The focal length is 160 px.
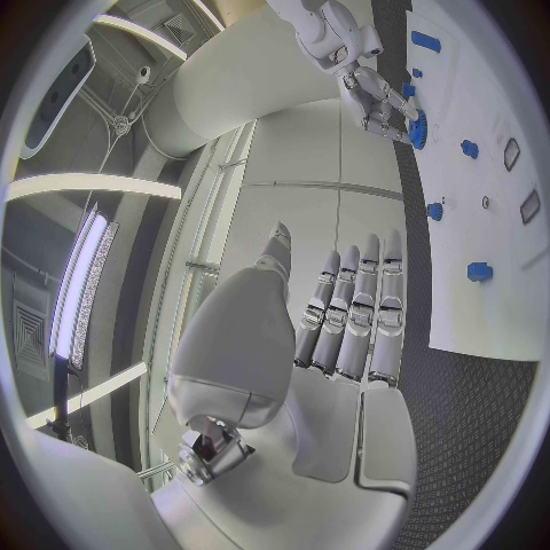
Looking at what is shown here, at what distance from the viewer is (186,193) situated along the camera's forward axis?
1.69m

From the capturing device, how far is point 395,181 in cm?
83.9

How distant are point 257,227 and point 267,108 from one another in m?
1.04

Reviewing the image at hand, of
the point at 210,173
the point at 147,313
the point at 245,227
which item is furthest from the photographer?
the point at 210,173

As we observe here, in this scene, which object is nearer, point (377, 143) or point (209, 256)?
point (377, 143)

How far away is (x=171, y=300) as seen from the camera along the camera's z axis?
1705mm

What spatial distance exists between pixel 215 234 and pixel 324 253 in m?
1.43

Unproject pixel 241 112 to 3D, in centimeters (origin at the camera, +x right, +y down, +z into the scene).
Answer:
(-37.4, -137.1, 123.5)

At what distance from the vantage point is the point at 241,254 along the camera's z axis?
118.2 centimetres

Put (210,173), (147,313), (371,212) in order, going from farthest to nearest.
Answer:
(210,173) → (147,313) → (371,212)

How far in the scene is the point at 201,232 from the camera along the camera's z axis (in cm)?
191.1

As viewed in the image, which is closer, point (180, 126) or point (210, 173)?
point (180, 126)

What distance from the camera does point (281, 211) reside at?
3.652 feet

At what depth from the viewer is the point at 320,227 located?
0.99m

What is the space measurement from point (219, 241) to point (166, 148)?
141.1cm

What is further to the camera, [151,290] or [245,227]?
[151,290]

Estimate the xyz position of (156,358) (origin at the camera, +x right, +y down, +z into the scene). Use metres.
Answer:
(-1.561, 0.831, 1.539)

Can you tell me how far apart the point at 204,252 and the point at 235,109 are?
1.38 meters

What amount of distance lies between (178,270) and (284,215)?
4.970 ft

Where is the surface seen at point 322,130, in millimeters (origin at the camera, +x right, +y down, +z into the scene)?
(402, -1052, 1104)

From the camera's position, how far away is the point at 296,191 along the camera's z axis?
1096 millimetres

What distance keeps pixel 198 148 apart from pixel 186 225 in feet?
3.22

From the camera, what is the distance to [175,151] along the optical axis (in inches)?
64.79
